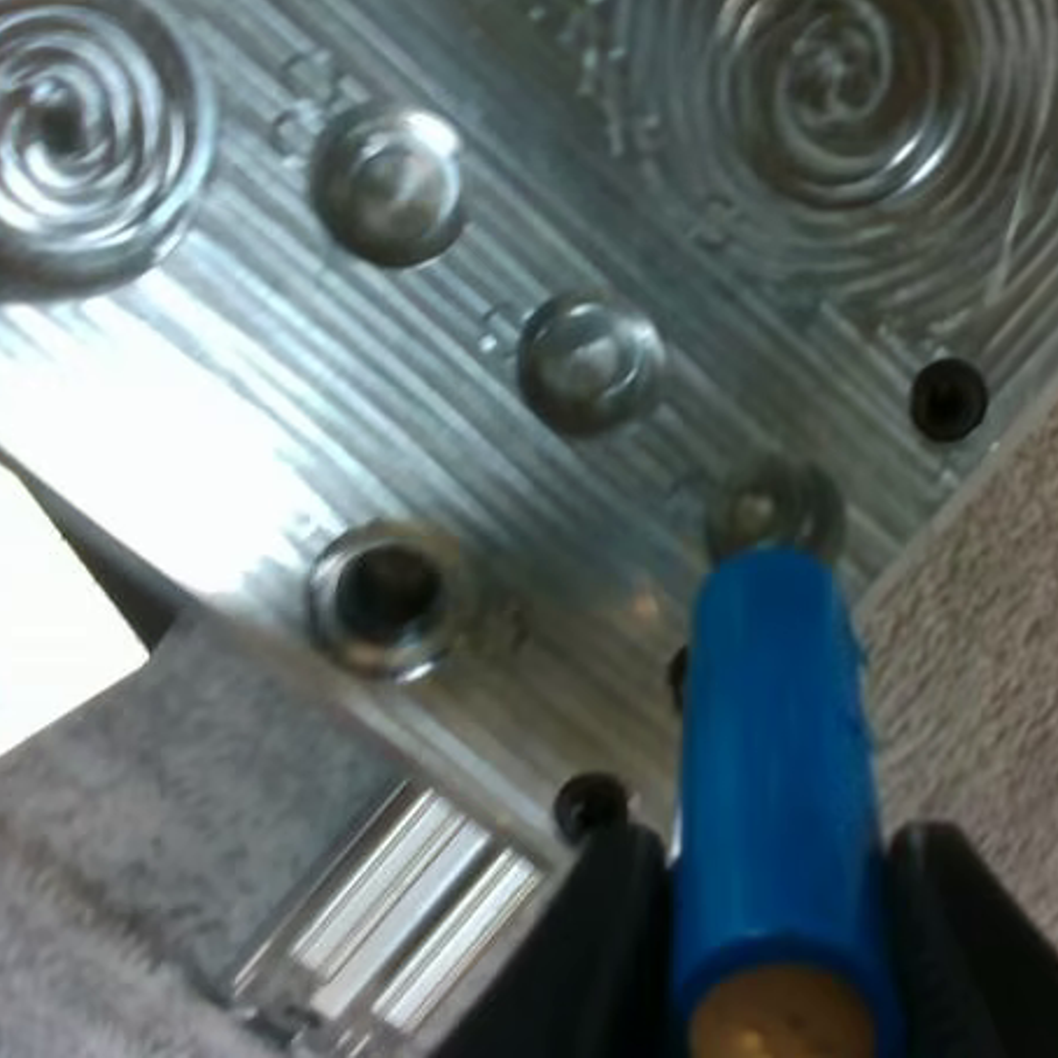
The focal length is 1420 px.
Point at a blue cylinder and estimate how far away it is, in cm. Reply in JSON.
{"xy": [779, 870], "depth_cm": 9.3}
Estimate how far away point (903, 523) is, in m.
0.180
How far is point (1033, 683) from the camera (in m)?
0.250
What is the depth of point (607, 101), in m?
0.164
